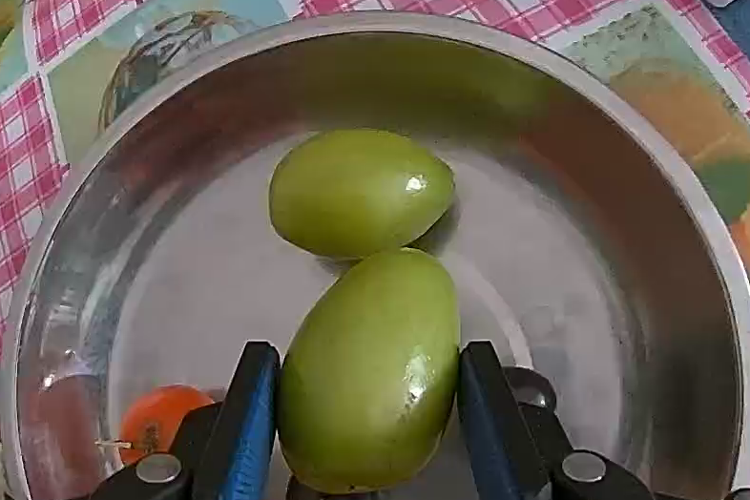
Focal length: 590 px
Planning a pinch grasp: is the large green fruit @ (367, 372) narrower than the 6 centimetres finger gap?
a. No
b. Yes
b.
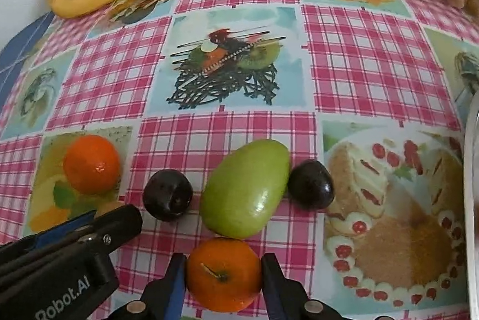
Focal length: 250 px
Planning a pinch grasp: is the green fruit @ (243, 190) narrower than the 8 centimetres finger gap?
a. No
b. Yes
b.
